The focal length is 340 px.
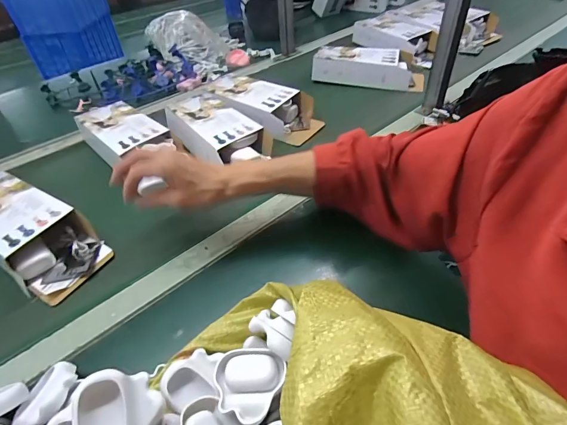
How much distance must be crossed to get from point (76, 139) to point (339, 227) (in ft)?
1.823

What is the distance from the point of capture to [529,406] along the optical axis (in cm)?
18.7

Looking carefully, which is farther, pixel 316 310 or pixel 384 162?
pixel 384 162

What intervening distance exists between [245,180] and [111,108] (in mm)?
408

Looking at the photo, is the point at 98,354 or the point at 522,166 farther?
the point at 98,354

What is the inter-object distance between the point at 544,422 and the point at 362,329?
0.100m

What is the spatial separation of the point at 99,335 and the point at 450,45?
0.702m

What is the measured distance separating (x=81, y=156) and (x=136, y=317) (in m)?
0.427

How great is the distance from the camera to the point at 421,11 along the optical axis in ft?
3.168

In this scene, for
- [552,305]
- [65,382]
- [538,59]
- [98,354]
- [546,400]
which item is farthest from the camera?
[538,59]

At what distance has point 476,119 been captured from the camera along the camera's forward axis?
0.303 metres

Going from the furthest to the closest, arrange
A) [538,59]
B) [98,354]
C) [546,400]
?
[538,59] → [98,354] → [546,400]

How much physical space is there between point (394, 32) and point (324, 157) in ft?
2.137

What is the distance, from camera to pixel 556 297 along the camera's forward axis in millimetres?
218

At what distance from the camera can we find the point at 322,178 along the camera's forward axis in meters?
0.414

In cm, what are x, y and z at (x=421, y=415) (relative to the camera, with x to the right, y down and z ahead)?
(6.9, 10.1, 17.0)

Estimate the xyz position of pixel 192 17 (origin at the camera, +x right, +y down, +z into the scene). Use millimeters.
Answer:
(-243, -522, 909)

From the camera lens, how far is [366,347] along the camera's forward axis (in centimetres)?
20.0

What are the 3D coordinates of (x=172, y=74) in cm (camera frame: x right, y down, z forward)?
(-26.4, -33.0, 81.2)

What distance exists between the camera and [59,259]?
0.461 m

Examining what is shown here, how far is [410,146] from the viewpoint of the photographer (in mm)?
368

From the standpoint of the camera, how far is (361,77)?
0.768 metres

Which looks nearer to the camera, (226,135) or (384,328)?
(384,328)
